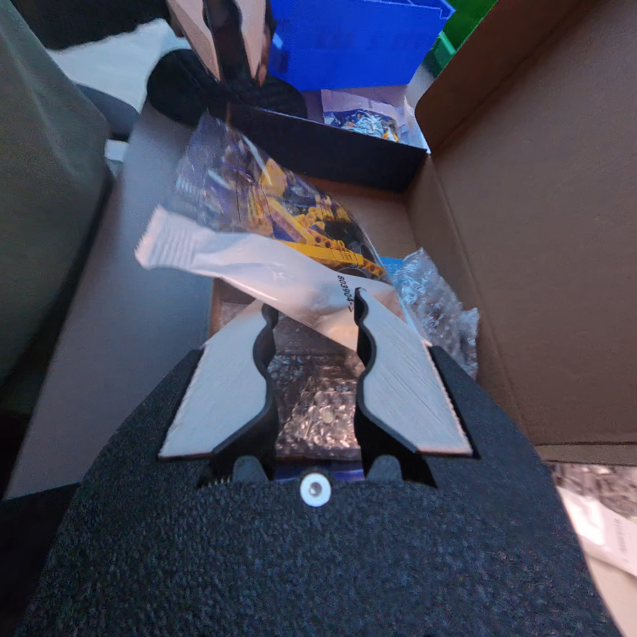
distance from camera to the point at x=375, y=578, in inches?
I'd say 1.6 inches.

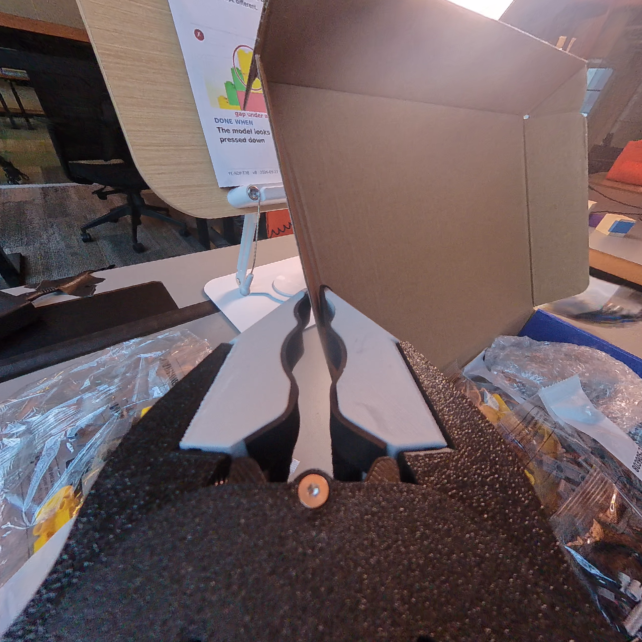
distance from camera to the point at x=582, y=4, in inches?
I'd say 116.1 inches.

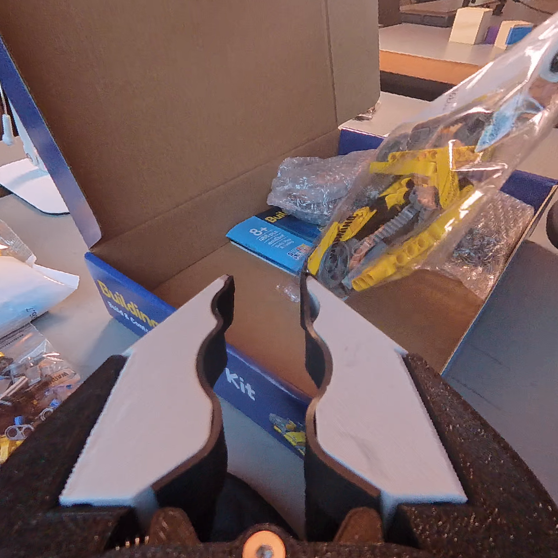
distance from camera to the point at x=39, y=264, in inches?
I'd say 13.1 inches.

